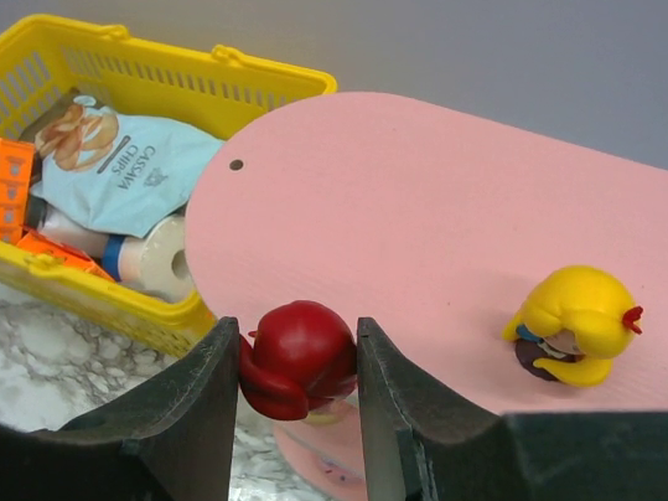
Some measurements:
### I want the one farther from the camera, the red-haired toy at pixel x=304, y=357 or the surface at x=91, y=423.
red-haired toy at pixel x=304, y=357

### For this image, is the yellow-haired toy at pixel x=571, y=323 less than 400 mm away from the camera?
yep

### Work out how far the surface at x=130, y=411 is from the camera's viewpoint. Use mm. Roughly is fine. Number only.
78

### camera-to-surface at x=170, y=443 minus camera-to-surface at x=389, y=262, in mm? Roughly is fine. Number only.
-171

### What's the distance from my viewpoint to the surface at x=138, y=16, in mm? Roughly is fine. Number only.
626

